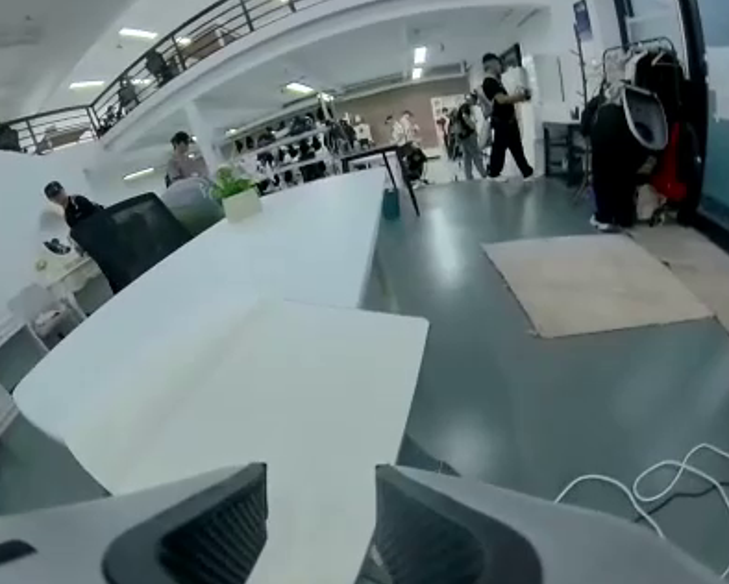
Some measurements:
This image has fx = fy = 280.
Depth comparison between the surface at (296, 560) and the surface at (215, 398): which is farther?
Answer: surface at (215, 398)
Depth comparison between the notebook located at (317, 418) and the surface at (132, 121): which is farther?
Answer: surface at (132, 121)
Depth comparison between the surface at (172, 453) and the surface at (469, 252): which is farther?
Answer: surface at (469, 252)
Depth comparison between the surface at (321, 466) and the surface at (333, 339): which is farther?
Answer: surface at (333, 339)
